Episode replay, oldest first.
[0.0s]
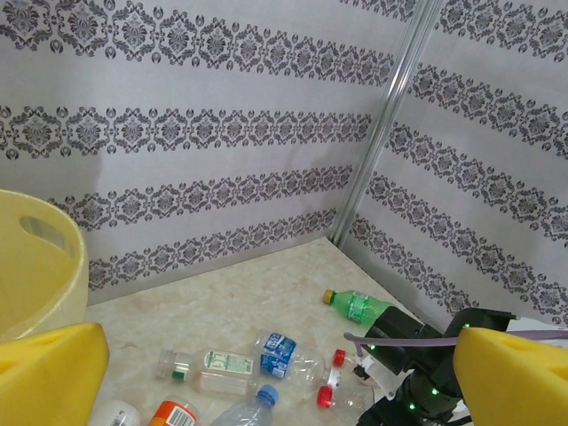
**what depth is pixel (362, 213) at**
roughly 95.6 cm

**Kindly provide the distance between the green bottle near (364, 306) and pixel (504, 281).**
roughly 28.7 cm

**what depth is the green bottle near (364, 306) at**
roughly 73.2 cm

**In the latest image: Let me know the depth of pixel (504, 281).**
roughly 70.3 cm

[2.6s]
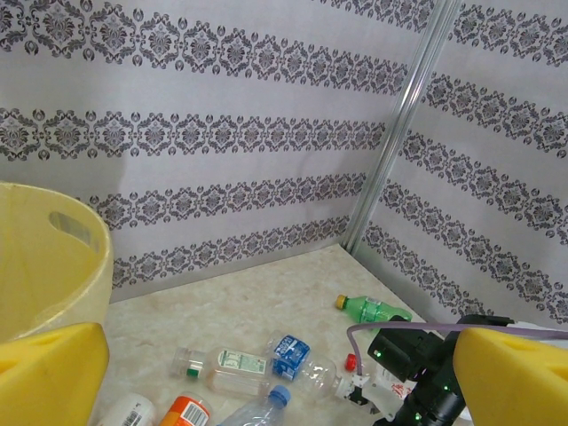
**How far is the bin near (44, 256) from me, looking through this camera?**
roughly 45.9 cm

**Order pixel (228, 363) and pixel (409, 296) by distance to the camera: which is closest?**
pixel (228, 363)

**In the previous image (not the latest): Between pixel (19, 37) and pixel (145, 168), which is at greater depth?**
pixel (145, 168)

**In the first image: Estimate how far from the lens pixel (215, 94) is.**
roughly 56.6 cm

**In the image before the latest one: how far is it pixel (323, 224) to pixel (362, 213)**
roughly 11.2 cm

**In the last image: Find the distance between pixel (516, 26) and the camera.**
roughly 63.8 cm

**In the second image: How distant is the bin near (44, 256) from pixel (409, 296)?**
roughly 80.5 cm

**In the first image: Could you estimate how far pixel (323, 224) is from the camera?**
roughly 98.2 cm

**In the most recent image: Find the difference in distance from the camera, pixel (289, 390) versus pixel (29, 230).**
roughly 15.6 cm

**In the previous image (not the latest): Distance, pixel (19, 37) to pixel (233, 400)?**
roughly 57.0 cm

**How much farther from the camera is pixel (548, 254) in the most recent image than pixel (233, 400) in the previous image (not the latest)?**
8.8 cm

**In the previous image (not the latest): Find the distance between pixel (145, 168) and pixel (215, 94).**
roughly 16.5 cm

